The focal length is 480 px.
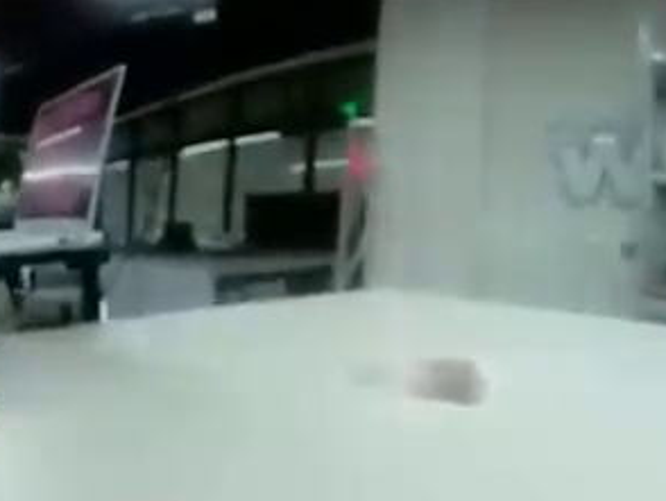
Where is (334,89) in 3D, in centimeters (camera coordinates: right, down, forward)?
(-0.2, -129.8, 371.1)

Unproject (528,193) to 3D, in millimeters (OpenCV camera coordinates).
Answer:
(1171, -362, 2713)

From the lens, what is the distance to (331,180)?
374.1 centimetres

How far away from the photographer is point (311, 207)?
3.48 m

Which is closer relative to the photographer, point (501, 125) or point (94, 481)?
point (94, 481)

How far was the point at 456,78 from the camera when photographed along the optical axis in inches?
109.28

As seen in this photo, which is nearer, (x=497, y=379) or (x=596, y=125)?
(x=497, y=379)

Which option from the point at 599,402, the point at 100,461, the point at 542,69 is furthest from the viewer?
the point at 542,69

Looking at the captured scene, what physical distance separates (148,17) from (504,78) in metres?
2.69

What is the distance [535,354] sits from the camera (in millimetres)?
595

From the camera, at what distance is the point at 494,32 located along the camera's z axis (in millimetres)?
2801

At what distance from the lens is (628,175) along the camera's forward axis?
2.40 meters

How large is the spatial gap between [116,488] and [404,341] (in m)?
0.48

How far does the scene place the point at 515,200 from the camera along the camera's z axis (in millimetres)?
2758

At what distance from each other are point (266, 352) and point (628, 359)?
50.2 centimetres

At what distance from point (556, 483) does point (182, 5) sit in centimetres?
68.1

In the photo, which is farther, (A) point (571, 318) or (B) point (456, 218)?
(B) point (456, 218)

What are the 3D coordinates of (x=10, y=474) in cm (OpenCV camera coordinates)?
(-20.3, 13.0, 22.2)

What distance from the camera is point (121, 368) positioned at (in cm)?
45.8

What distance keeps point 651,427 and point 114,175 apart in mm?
5206

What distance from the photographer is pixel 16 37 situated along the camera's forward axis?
632 millimetres

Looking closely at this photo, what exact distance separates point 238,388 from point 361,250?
259.0 cm

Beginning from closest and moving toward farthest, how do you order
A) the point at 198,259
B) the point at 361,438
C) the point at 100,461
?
the point at 100,461 < the point at 361,438 < the point at 198,259
